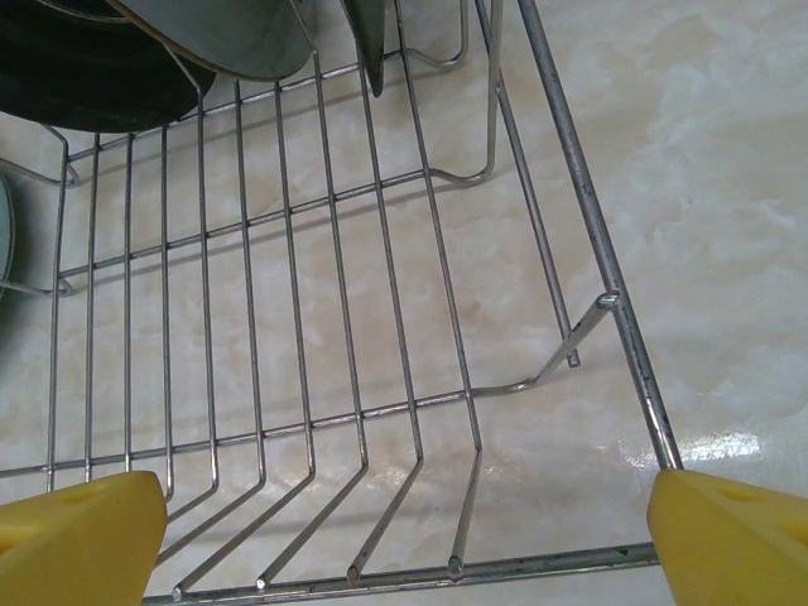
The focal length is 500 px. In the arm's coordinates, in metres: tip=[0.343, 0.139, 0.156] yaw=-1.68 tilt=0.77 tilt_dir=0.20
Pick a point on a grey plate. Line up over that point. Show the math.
Grey plate: pixel (240, 38)
Spot straight below the gripper: (494, 468)
Offset right in the picture ≈ -0.107 m
Offset up in the picture ≈ 0.206 m
Picture right, in the arm's axes = (cos(yaw), sin(yaw)) = (cos(-1.68), sin(-1.68)) = (-0.109, -0.994)
Picture up, in the arm's axes = (-sin(yaw), cos(yaw)) = (0.994, -0.109)
Move = offset right × picture right + offset up × picture up = -0.107 × (-0.109, -0.994) + 0.206 × (0.994, -0.109) = (0.216, 0.084) m
Target = tip + move = (0.343, 0.139) + (0.216, 0.084) = (0.559, 0.223) m
Length of the move = √(0.216² + 0.084²) = 0.232 m
Lined up to begin with (within 0.02 m)? 0.232 ≥ 0.02, so no
